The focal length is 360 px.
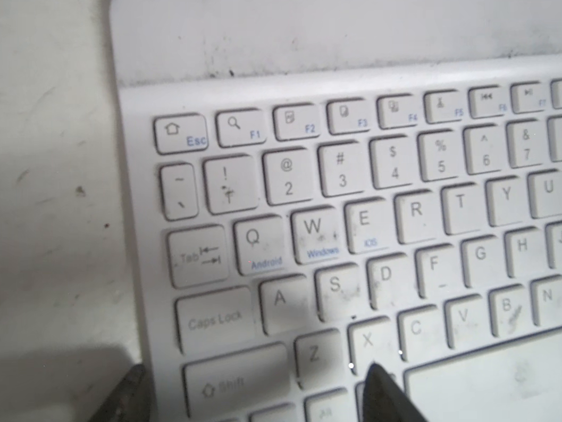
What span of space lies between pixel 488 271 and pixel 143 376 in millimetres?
106

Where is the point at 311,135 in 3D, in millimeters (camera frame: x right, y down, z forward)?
(9, -21, 103)

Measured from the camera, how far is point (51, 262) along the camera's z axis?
81 millimetres

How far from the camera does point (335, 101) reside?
0.347 feet

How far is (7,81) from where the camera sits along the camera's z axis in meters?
0.07

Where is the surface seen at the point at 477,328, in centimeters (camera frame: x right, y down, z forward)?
(6.0, 3.3, 11.9)

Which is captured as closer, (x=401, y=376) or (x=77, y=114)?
(x=77, y=114)

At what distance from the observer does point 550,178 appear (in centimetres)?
12.9

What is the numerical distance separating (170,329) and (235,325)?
0.054 ft

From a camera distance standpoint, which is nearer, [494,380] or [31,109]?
[31,109]

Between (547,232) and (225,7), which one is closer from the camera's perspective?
(225,7)

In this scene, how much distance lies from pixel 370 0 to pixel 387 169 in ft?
0.17

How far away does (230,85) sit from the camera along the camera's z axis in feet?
0.31

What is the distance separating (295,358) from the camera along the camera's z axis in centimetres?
10.0

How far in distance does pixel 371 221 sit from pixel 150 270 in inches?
2.50

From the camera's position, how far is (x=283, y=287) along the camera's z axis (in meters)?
0.10

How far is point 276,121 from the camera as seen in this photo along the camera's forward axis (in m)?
0.10
